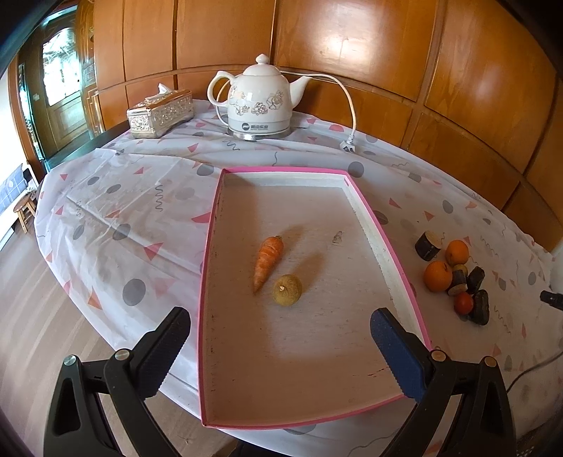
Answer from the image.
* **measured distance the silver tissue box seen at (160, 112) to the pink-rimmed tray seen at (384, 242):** 57.5 centimetres
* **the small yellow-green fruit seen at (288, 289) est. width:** 2.5 centimetres
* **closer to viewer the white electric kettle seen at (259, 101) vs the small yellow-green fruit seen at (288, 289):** The small yellow-green fruit
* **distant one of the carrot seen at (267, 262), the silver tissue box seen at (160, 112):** The silver tissue box
